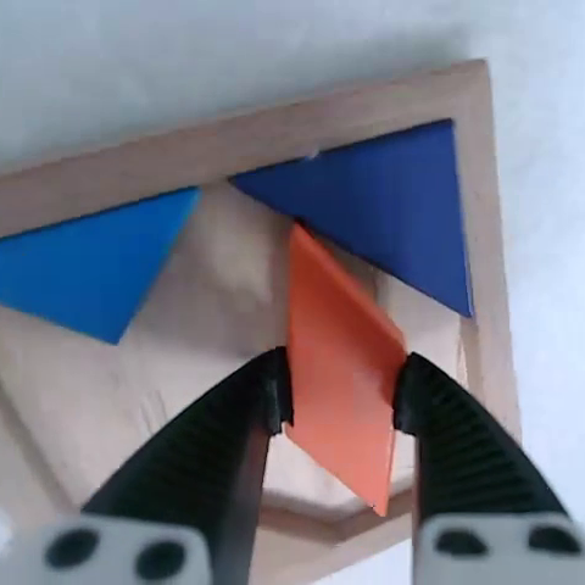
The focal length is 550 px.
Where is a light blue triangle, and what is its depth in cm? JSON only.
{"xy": [79, 261], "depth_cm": 10.8}
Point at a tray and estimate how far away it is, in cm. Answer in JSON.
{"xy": [311, 122], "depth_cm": 11.2}
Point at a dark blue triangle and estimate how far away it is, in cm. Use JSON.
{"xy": [383, 207], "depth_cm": 12.1}
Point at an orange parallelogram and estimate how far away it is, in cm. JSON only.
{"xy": [334, 306], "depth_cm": 12.1}
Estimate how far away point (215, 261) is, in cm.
12.1
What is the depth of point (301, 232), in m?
0.12
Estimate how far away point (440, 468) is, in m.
0.09
